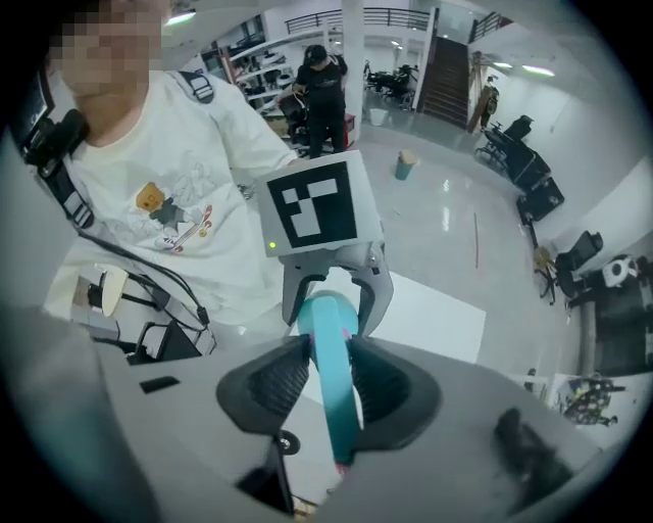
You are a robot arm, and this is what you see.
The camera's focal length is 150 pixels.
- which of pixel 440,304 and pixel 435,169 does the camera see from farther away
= pixel 435,169
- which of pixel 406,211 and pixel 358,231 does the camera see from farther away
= pixel 406,211
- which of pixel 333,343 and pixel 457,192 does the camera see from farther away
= pixel 457,192
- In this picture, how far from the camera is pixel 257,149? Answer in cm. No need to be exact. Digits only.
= 27
